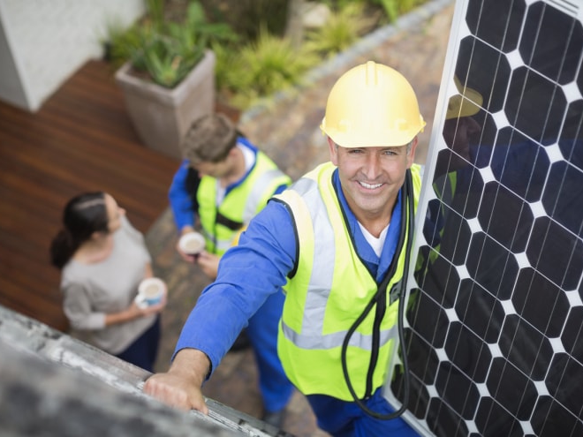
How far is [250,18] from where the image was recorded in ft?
25.5

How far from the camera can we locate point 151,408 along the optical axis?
0.72 m

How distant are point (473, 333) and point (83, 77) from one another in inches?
232

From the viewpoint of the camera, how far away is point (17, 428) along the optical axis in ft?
2.07

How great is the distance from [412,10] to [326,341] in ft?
20.1

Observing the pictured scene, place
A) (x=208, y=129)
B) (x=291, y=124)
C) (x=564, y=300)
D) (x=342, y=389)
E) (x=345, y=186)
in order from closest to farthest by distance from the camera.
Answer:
(x=564, y=300)
(x=345, y=186)
(x=342, y=389)
(x=208, y=129)
(x=291, y=124)

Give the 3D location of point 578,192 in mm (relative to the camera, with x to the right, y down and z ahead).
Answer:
(686, -63, 1742)

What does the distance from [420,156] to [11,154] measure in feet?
11.9

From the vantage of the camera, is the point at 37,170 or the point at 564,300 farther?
the point at 37,170

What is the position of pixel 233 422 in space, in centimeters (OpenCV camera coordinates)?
(-15, 55, 195)

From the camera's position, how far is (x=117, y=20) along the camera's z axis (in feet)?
24.4

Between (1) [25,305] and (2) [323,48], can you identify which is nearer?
(1) [25,305]

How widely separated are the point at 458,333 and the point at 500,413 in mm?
311

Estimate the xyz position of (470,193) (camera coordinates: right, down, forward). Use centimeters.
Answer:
(51, -7, 208)

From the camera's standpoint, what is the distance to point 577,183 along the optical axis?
1.73 metres

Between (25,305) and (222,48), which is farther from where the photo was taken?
(222,48)

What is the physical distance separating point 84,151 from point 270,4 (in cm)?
265

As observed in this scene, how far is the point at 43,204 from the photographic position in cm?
619

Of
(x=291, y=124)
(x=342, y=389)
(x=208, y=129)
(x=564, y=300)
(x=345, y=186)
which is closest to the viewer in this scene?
(x=564, y=300)

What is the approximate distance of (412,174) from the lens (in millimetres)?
2684

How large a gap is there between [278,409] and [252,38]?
448 centimetres

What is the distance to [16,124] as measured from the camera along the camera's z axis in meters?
6.85

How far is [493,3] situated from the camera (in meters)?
1.69
